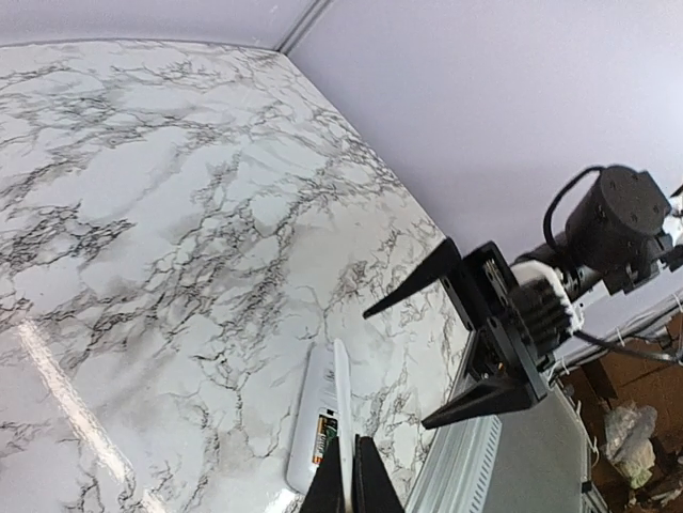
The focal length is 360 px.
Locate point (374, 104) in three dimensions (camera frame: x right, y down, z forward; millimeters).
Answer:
(57, -350, 738)

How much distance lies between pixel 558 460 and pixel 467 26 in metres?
0.902

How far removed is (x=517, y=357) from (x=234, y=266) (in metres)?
0.266

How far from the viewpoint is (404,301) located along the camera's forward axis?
0.509 metres

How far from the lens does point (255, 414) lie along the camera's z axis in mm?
275

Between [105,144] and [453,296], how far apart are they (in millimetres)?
371

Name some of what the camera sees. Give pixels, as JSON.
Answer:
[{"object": "thin white battery cover", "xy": [343, 406]}]

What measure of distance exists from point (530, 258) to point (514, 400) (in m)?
0.109

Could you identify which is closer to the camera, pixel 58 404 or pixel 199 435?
pixel 58 404

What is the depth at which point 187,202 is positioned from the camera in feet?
1.130

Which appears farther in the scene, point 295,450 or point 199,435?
point 295,450

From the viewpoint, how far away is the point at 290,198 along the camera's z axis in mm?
462

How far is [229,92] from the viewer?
50.5cm

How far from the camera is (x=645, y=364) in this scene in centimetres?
158.6

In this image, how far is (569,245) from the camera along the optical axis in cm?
23.5

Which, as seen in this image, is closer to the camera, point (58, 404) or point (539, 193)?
point (58, 404)

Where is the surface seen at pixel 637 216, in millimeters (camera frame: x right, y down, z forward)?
(189, -31, 182)

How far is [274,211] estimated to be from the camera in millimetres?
429
